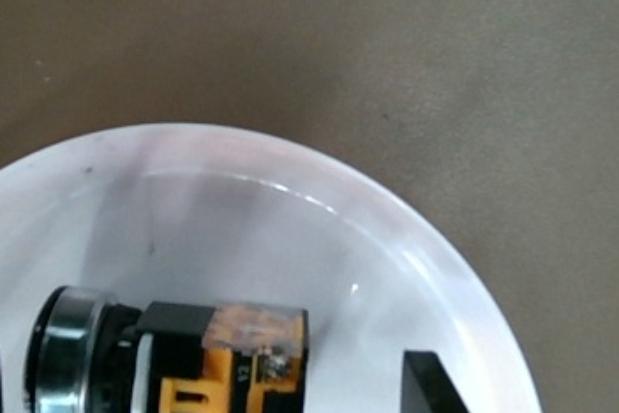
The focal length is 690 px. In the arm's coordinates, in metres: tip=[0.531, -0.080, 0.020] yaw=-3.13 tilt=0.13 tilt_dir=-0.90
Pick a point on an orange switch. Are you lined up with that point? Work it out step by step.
Orange switch: pixel (198, 383)
Going straight down, the gripper lands at: (208, 367)
Gap right in the picture: about -0.001 m
Gap up in the picture: about 0.000 m
Picture right, in the arm's axes = (cos(yaw), sin(yaw)) = (cos(-3.13), sin(-3.13)) = (-1.000, -0.012)
Picture up, in the arm's axes = (-sin(yaw), cos(yaw)) = (0.012, -1.000)
Move = gap right * picture right + gap up * picture up = -0.001 * (-1.000, -0.012) + 0.000 * (0.012, -1.000) = (0.001, 0.000) m
Goal = tip + move = (0.531, -0.080) + (0.001, 0.000) = (0.532, -0.080) m
Distance to move = sqrt(0.001^2 + 0.000^2) = 0.001 m
Lined up (within 0.02 m)? 0.001 < 0.02, so yes
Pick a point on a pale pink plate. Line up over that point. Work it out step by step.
Pale pink plate: pixel (216, 196)
Going straight down, the gripper lands at: (208, 367)
Gap right in the picture: about 0.000 m
Gap up in the picture: about 0.039 m
Picture right, in the arm's axes = (cos(yaw), sin(yaw)) = (cos(-3.13), sin(-3.13)) = (-1.000, -0.012)
Picture up, in the arm's axes = (-sin(yaw), cos(yaw)) = (0.012, -1.000)
Move = gap right * picture right + gap up * picture up = 0.000 * (-1.000, -0.012) + 0.039 * (0.012, -1.000) = (0.000, -0.039) m
Goal = tip + move = (0.531, -0.080) + (0.000, -0.039) = (0.531, -0.119) m
Distance to move = sqrt(0.000^2 + (-0.039)^2) = 0.039 m
Already lined up (within 0.02 m)? 0.039 >= 0.02, so no
